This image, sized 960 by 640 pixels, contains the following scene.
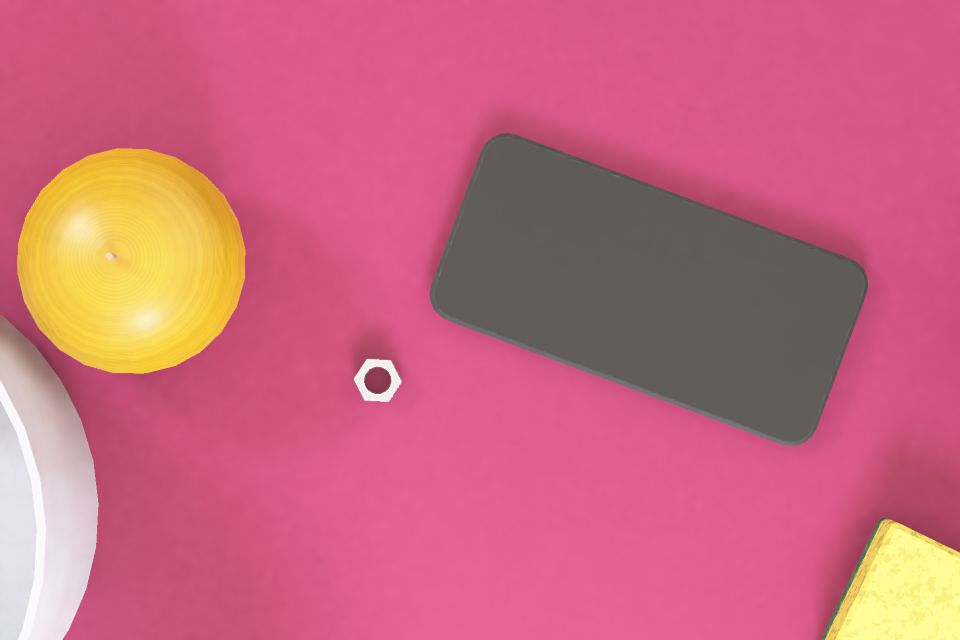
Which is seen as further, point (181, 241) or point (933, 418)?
point (933, 418)

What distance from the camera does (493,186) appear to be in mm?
840

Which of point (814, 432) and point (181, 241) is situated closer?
point (181, 241)

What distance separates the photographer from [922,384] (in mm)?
847

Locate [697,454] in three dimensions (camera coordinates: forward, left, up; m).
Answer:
(0.847, -0.085, -0.053)

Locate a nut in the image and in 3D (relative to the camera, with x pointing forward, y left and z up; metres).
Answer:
(366,391), at (0.839, 0.044, -0.028)

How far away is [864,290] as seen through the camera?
839mm

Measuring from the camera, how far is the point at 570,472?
2.778ft

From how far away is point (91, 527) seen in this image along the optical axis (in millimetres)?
833

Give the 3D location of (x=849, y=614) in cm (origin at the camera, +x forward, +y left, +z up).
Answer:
(81.9, -14.0, -11.1)

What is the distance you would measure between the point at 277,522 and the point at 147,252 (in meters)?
0.134

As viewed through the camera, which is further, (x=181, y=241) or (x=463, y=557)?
(x=463, y=557)

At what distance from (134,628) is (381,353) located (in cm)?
14.5

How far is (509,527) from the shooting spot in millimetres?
847

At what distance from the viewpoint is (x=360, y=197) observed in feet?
2.783

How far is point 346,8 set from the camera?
2.785ft

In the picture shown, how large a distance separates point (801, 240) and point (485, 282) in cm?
12.4

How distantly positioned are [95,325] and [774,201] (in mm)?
267
